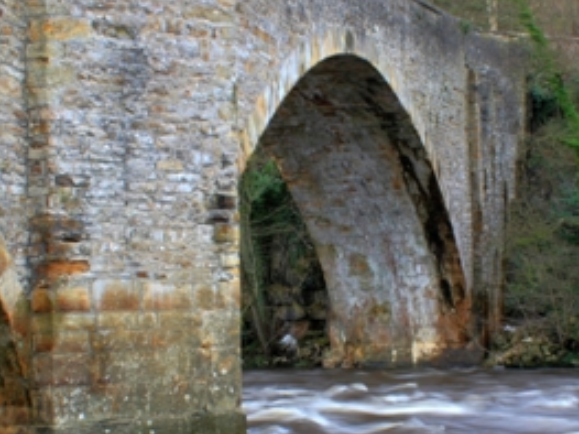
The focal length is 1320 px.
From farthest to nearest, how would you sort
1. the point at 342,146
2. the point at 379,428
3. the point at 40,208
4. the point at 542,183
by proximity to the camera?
the point at 542,183 → the point at 342,146 → the point at 379,428 → the point at 40,208

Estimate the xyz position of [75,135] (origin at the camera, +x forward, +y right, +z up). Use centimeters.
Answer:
(879, -141, 54)

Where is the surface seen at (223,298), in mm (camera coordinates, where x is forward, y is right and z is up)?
(9378, -470, -582)

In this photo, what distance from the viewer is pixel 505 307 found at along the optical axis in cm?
1885

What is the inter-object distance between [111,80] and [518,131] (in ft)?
39.9

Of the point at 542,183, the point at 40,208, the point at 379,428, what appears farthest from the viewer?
the point at 542,183

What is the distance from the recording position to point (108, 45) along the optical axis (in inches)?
353

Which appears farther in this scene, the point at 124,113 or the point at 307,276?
the point at 307,276

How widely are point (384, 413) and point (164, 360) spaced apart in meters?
3.93

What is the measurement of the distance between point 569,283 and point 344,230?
317cm

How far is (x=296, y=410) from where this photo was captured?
12.7 metres

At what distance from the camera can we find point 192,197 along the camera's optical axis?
9226 mm

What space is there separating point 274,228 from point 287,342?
1.74 metres

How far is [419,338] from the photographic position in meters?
18.5

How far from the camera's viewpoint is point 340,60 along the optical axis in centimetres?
1398

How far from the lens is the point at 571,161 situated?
19676 mm

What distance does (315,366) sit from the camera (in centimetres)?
1907

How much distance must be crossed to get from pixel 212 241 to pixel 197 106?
94 cm

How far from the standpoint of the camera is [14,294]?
28.1 feet

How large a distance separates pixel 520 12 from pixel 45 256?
39.4ft

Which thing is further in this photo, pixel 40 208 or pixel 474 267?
pixel 474 267

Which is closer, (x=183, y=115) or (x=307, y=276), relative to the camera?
(x=183, y=115)

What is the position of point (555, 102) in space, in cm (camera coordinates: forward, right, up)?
(2051, 416, 178)
